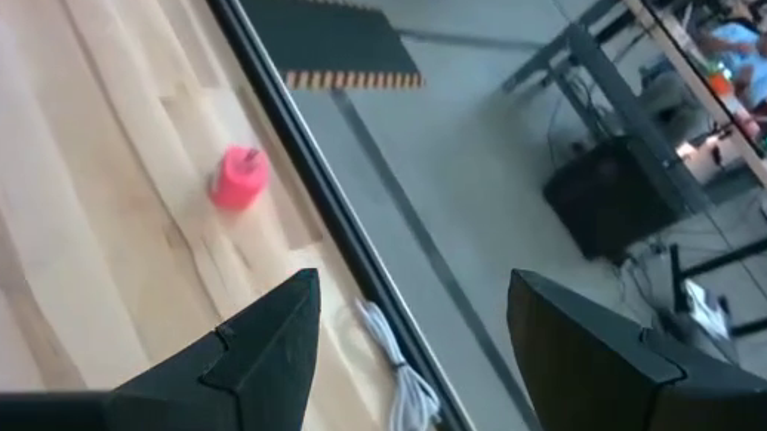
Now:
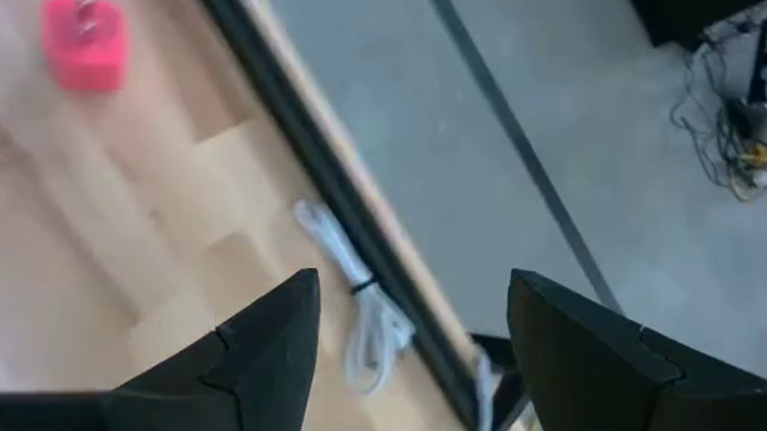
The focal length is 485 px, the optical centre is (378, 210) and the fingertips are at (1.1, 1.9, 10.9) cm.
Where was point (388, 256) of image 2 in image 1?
[418, 346]
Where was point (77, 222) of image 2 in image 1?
[212, 289]
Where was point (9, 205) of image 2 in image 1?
[174, 270]
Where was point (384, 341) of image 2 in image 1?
[418, 406]
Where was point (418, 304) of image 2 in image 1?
[441, 388]
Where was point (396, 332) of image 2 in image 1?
[427, 399]
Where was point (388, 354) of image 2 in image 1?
[422, 419]
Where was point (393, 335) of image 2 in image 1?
[425, 401]
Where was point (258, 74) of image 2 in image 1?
[327, 213]
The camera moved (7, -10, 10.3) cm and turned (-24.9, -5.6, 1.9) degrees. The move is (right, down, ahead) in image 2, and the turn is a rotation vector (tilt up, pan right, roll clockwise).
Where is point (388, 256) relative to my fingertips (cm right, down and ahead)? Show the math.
In image 1: (418, 346)
Lens distortion: small
With the camera's turn undone = (418, 346) rotated by (24.9, 5.6, -1.9) degrees = (466, 129)
Disparity in y = 129 - 256 = -127 px
Pixels from centre = 129 - 210 = -81 px
Depth = (focal length * move down - pixels from centre * move ahead) / disparity = (485 * (-10) - (-81) * 10.3) / (-127) = (-4850 - (-834.3)) / (-127) = -4015.7 / (-127) = 31.6 cm
Right of the camera = (x - centre x) * depth / focal length = (388 - 378) * 31.6 / 485 = 0.7 cm
Down from the camera = (y - centre y) * depth / focal length = (256 - 210) * 31.6 / 485 = 3.0 cm
From the fingertips = (right, down, depth) - fingertips = (0.7, 3.0, 31.6) - (1.1, 1.9, 10.9) = (-0.4, 1.1, 20.7) cm
If I closed now, would that point be between the fingertips? no
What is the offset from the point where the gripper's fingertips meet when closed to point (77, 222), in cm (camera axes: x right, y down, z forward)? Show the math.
In image 1: (212, 289)
Lens distortion: small
With the camera's turn undone = (212, 289) rotated by (24.9, 5.6, -1.9) degrees = (260, 80)
Disparity in x = 260 - 77 = 183 px
Pixels from centre = 260 - 378 = -118 px
Depth = (focal length * move right - pixels from centre * move ahead) / disparity = (485 * 7 - (-118) * 10.3) / 183 = (3395 - (-1215.4)) / 183 = 4610.4 / 183 = 25.2 cm
Right of the camera: about -15.8 cm
Down from the camera: about 0.6 cm
From the fingertips = (right, down, depth) - fingertips = (-15.8, 0.6, 25.2) - (1.1, 1.9, 10.9) = (-16.9, -1.3, 14.3) cm
If I closed now, would that point be between the fingertips? no
